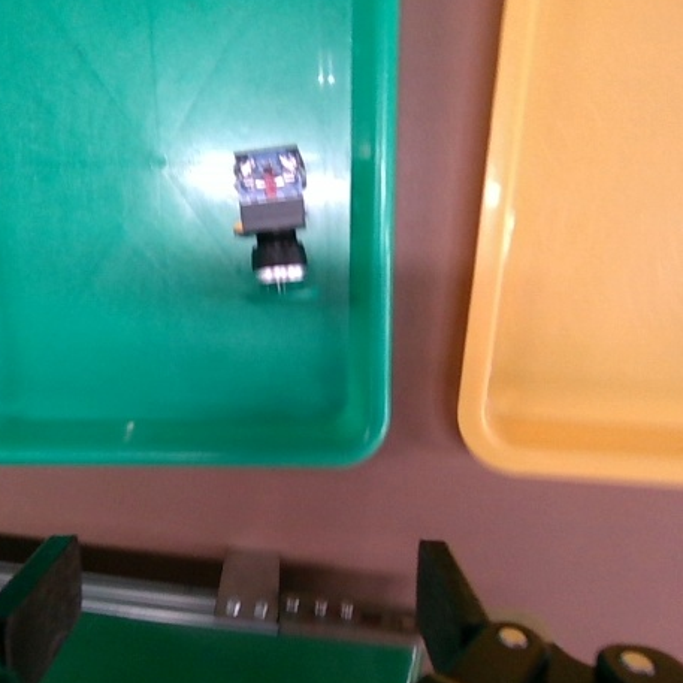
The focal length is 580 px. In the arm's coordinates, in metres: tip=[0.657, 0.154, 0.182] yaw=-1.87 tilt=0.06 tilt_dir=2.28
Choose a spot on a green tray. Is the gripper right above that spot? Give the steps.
Green tray: pixel (111, 334)
Spot straight below the gripper: (281, 393)
Offset right in the picture ≈ -0.100 m
Offset up in the picture ≈ 0.036 m
Picture right, in the arm's axes = (cos(yaw), sin(yaw)) = (cos(-1.87), sin(-1.87)) = (-0.295, -0.956)
Picture up, in the arm's axes = (-sin(yaw), cos(yaw)) = (0.956, -0.295)
Move = offset right × picture right + offset up × picture up = -0.100 × (-0.295, -0.956) + 0.036 × (0.956, -0.295) = (0.064, 0.085) m
Target = tip + move = (0.657, 0.154) + (0.064, 0.085) = (0.721, 0.239) m
Distance to move = √(0.064² + 0.085²) = 0.106 m
Lined up (within 0.02 m)? 0.106 ≥ 0.02, so no
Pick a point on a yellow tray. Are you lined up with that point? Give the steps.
Yellow tray: pixel (612, 353)
Spot straight below the gripper: (281, 393)
Offset right in the picture ≈ 0.190 m
Offset up in the picture ≈ 0.024 m
Picture right, in the arm's axes = (cos(yaw), sin(yaw)) = (cos(-1.87), sin(-1.87)) = (-0.295, -0.956)
Picture up, in the arm's axes = (-sin(yaw), cos(yaw)) = (0.956, -0.295)
Move = offset right × picture right + offset up × picture up = 0.190 × (-0.295, -0.956) + 0.024 × (0.956, -0.295) = (-0.033, -0.189) m
Target = tip + move = (0.657, 0.154) + (-0.033, -0.189) = (0.624, -0.035) m
Distance to move = √((-0.033)² + (-0.189)²) = 0.192 m
Lined up (within 0.02 m)? 0.192 ≥ 0.02, so no
